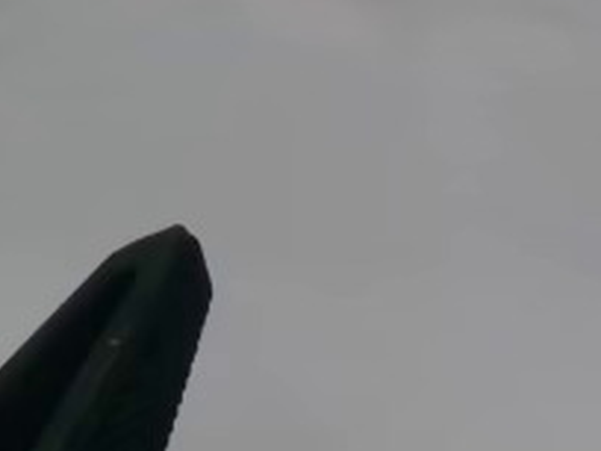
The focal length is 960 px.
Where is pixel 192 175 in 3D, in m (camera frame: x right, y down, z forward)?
(-0.037, -0.018, 0.373)

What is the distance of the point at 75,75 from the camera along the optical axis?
428mm

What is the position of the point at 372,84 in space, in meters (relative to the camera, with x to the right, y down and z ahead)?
(0.032, -0.060, 0.417)

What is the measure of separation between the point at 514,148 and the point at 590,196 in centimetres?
4.0

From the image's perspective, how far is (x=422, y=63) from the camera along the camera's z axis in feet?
1.41

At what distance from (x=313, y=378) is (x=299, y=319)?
26 mm

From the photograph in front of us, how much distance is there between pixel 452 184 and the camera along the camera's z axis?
36.2 cm

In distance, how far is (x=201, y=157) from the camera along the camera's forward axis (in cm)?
38.1

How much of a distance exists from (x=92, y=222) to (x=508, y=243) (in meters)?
0.14

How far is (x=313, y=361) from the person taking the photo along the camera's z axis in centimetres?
29.7

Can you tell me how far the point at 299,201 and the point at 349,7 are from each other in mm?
148

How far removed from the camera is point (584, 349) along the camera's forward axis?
0.964 feet

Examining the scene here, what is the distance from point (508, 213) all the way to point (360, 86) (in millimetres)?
100

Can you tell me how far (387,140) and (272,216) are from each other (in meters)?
0.06

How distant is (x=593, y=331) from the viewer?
0.30 meters

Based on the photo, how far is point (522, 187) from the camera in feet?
1.18

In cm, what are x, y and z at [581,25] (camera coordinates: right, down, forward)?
(13.5, -9.7, 45.2)

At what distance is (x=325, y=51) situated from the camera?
43.9cm
